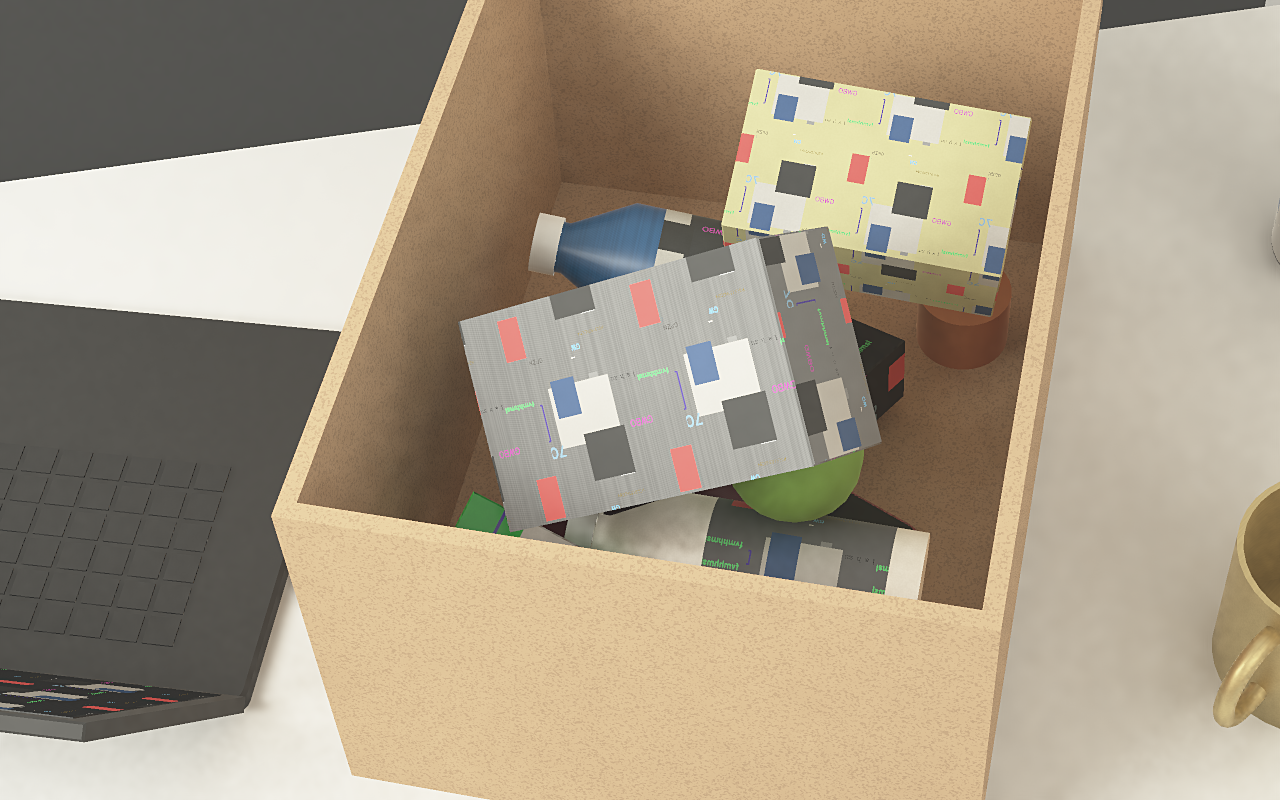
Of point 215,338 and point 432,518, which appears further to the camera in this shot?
point 215,338

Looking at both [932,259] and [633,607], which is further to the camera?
[932,259]

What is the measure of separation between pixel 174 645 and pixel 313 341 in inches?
7.85

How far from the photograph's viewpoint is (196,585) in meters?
1.230

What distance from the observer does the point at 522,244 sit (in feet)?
4.345

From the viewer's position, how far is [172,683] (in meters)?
1.195

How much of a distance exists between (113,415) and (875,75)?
44.4 cm

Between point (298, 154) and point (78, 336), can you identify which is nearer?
point (78, 336)

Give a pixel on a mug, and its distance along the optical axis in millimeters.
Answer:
(1251, 620), 1117 millimeters

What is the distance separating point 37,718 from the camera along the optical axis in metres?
0.979

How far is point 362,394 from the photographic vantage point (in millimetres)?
1071

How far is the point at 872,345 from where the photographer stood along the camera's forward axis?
1.253m

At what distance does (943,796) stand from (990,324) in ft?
1.002

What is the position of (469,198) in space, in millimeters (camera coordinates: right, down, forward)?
(-84, -100, 1202)

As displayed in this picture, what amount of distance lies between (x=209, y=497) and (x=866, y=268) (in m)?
0.366

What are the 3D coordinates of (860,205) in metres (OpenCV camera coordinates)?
(0.104, -0.091, 1.139)

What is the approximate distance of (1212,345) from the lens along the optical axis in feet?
4.270

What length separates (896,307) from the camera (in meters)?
1.326
